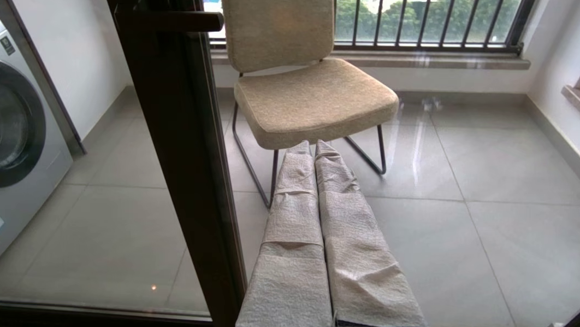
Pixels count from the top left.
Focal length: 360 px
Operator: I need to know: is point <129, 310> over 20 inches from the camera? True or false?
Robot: true
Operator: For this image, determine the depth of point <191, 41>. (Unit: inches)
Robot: 17.8
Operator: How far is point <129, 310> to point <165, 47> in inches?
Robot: 37.3
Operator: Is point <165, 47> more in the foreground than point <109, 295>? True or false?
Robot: true
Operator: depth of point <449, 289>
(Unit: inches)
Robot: 48.1
